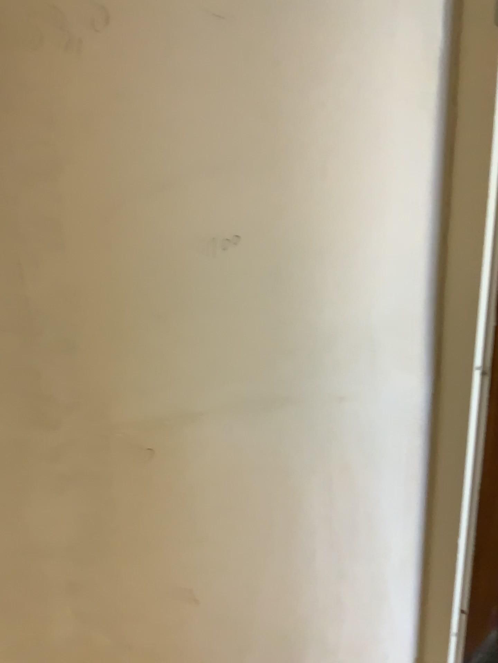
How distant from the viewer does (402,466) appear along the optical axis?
761 millimetres

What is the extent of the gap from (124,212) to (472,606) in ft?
2.60

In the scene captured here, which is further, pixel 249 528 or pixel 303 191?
pixel 249 528

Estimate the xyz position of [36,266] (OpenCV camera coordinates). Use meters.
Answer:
(-0.22, -0.06, 0.56)

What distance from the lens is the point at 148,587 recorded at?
2.31 feet

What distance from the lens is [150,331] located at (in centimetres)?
62

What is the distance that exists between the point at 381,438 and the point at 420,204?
31 centimetres

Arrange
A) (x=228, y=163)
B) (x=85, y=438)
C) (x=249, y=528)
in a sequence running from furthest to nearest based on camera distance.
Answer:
(x=249, y=528), (x=85, y=438), (x=228, y=163)

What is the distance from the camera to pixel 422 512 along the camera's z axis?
2.61ft

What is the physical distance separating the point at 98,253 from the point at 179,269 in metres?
0.09

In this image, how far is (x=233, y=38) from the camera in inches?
21.9

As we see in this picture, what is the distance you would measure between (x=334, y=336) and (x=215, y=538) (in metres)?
0.30

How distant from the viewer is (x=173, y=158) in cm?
57

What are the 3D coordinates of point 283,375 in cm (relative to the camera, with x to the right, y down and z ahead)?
(4, 6, 67)

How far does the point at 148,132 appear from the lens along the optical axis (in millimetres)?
558

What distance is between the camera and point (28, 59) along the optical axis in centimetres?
51

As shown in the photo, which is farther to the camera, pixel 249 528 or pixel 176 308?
pixel 249 528

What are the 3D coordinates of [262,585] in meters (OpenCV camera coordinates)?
(0.02, 0.36, 0.75)

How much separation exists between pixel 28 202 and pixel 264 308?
28 cm

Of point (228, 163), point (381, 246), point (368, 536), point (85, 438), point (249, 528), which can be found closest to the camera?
point (228, 163)

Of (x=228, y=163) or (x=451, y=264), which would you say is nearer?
(x=228, y=163)

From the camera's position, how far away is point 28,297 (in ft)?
1.86

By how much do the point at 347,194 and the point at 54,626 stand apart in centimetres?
64
